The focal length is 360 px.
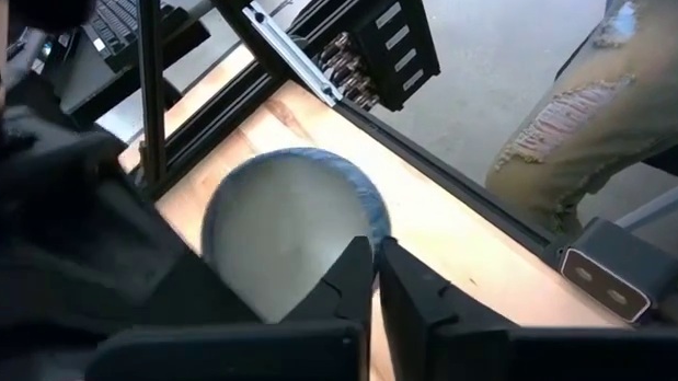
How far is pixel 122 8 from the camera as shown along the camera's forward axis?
684mm

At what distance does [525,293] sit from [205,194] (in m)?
0.361

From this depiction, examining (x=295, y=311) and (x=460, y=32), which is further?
(x=460, y=32)

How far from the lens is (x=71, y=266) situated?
0.083 metres

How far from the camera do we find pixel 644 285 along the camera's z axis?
0.164 meters

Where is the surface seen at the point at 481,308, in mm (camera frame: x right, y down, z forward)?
(26, 22, 64)

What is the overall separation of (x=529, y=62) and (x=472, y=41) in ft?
0.966

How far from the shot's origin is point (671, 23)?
451 millimetres

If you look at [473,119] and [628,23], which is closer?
[628,23]

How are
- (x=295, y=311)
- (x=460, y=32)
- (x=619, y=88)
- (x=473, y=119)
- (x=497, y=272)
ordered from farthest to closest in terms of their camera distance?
(x=460, y=32) > (x=473, y=119) > (x=619, y=88) > (x=497, y=272) > (x=295, y=311)

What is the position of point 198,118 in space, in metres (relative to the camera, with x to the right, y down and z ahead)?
(-0.196, -0.100, 0.499)

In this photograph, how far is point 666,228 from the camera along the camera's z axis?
0.860 meters

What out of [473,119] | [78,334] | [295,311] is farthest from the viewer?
[473,119]

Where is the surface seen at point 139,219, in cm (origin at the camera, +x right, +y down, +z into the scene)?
(-5.8, 0.9, 10.5)

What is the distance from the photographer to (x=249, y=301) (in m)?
0.115

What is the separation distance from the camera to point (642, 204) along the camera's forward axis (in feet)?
2.931

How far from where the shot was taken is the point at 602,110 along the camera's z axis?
1.593ft

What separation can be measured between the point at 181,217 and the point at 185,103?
20.7cm

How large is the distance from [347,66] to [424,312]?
51.5cm

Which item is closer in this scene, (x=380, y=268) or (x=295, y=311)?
(x=295, y=311)

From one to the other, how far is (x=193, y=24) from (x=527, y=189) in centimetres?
63.3

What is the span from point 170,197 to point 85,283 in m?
0.418

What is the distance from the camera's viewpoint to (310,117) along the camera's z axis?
42.5 cm
